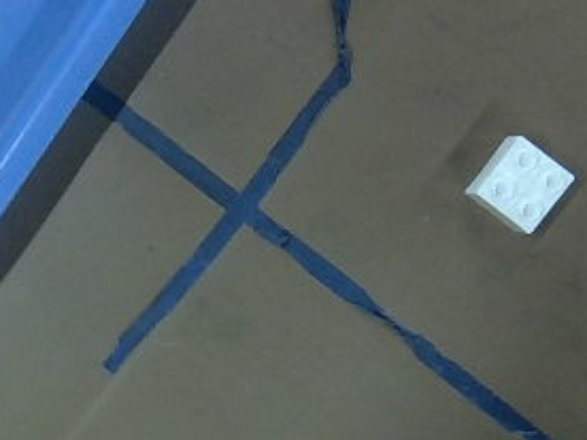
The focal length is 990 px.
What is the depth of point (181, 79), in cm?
45.9
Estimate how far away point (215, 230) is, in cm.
47.1
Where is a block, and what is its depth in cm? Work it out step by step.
Location: (522, 181)
Endpoints: (490, 162), (551, 208)
Apparent size = √((551 - 490)² + (208 - 162)²) = 76 px
Physical size ≈ 3.5 cm
Depth = focal length × physical size / apparent size = 990 × 3.5 / 76 = 45.6 cm
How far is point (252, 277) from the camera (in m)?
0.474
